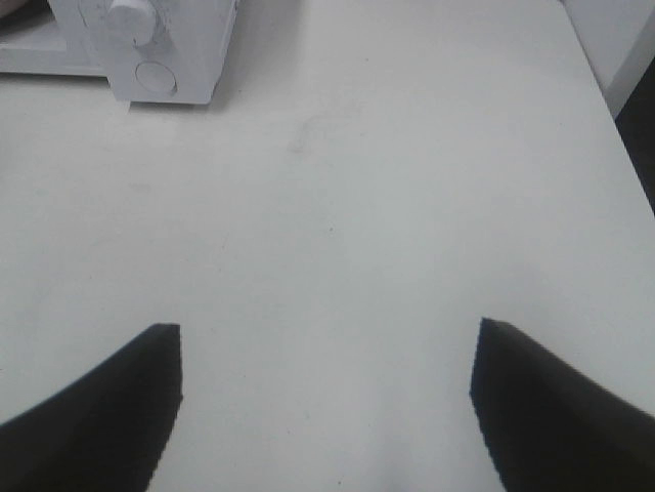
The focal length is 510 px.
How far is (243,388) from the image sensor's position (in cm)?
35.3

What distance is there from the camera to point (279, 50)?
1.898ft

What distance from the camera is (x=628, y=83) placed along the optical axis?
1.797 ft

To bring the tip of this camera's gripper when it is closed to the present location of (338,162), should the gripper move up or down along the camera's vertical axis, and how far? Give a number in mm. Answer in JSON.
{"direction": "up", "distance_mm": 91}

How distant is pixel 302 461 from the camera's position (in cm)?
32.6

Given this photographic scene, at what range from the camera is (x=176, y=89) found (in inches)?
19.21

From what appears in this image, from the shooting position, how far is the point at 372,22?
0.61 m

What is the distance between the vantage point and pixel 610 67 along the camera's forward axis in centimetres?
54.8

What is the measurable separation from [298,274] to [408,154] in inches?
6.61

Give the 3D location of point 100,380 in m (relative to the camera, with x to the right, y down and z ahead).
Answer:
(-0.039, 0.027, 0.088)

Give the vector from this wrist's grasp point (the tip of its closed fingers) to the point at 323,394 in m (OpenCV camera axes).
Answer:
(-0.002, 0.084, 0.230)

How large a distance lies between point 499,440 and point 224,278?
12.57 inches

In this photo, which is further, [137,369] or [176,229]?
[176,229]

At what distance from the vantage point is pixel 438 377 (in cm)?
35.9

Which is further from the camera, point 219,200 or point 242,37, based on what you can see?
point 242,37

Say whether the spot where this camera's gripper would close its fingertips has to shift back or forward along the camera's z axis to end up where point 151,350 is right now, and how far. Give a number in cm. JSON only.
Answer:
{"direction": "back", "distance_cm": 2.0}

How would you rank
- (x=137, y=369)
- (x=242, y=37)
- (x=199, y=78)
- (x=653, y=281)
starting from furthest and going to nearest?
1. (x=242, y=37)
2. (x=199, y=78)
3. (x=653, y=281)
4. (x=137, y=369)

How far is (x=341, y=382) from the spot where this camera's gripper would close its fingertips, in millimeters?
248

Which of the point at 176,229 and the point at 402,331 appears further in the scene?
the point at 176,229

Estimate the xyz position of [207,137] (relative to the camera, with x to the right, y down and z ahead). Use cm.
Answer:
(-11.6, -8.5, 49.6)

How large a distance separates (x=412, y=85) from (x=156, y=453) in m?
0.50

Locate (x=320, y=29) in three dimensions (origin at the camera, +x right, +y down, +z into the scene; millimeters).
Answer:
(-7, -231, 604)

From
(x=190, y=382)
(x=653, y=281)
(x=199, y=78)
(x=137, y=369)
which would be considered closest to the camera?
(x=137, y=369)

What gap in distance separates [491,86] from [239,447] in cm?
43.2

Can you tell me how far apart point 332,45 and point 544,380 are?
55.0cm

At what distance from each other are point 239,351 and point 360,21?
0.43 metres

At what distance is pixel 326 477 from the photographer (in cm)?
32.1
